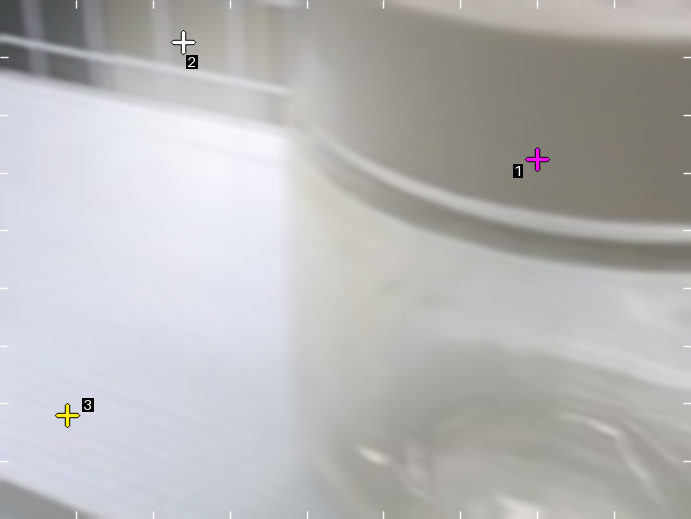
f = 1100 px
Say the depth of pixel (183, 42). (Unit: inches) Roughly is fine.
69
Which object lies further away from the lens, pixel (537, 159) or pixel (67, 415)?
pixel (67, 415)
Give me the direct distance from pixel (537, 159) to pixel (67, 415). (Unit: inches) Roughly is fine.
4
